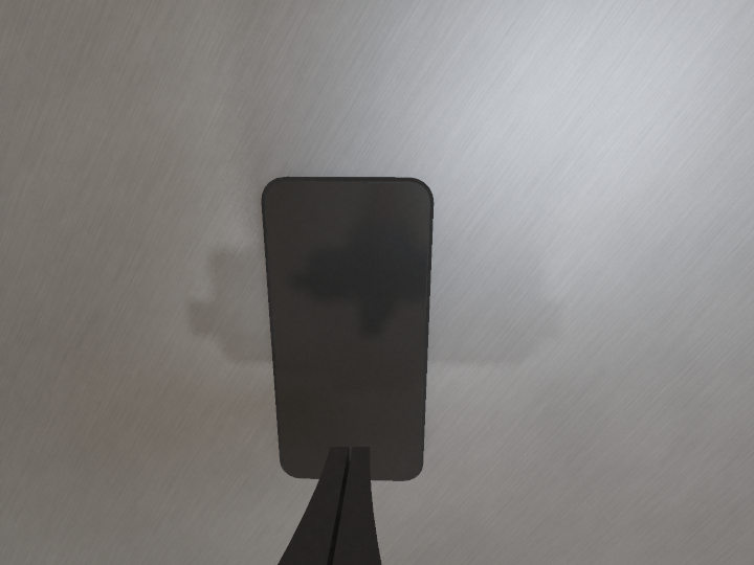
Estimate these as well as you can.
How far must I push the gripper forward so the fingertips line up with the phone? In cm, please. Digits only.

5.9

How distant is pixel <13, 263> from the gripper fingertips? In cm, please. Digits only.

17.5

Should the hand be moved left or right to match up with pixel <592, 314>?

right

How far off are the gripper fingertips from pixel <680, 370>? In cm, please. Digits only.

15.7

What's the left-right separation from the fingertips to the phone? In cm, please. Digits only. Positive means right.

-0.5

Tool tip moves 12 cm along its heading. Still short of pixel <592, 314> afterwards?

Nope

